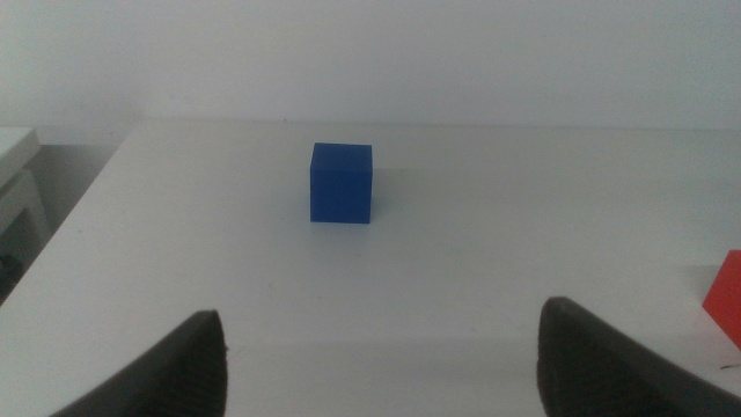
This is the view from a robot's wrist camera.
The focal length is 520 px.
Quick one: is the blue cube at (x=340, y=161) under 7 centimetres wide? yep
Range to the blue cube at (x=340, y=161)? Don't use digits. forty-two centimetres
